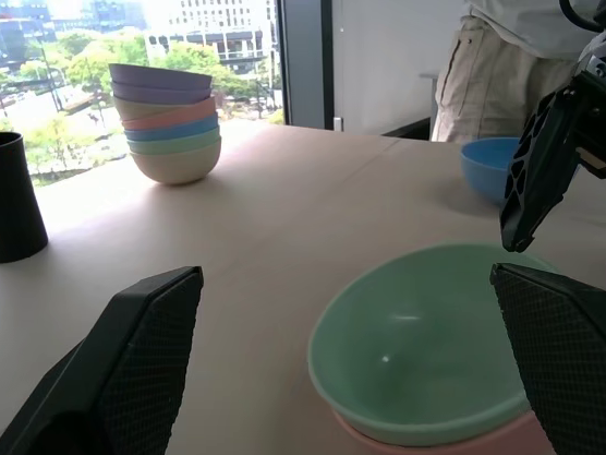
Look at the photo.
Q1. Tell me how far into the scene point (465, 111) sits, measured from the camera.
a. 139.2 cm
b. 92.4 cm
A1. b

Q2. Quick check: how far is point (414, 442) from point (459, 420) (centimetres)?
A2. 2.1 cm

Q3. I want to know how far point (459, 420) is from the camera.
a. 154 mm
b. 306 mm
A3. a

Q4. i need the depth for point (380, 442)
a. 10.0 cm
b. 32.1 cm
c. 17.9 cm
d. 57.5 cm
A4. c

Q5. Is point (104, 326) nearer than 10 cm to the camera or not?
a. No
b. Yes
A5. b

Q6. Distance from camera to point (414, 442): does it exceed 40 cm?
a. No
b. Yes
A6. a

